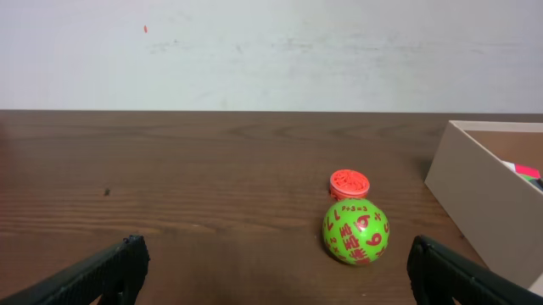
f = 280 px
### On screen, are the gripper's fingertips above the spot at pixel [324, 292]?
yes

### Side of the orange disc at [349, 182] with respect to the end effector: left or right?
right

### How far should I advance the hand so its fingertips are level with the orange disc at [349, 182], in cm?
24.2

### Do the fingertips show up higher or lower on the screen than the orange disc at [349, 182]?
lower

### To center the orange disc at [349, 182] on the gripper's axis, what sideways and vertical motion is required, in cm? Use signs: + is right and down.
10.1, 12.5

